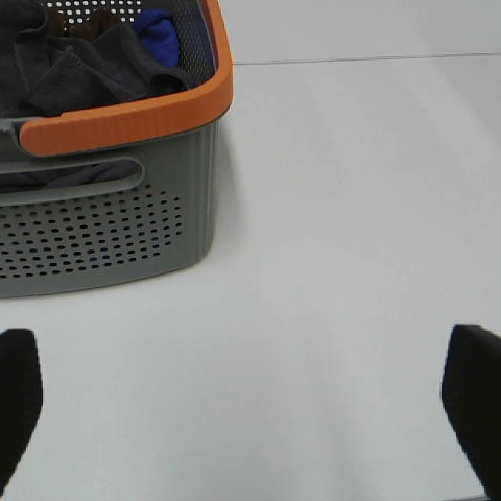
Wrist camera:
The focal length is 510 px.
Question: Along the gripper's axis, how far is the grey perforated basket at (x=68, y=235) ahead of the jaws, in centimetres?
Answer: 27 centimetres

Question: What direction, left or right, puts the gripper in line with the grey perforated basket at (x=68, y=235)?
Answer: left

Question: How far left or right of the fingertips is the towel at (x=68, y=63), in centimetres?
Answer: left 15 centimetres

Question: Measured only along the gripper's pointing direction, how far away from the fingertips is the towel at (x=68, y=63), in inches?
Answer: 15 inches

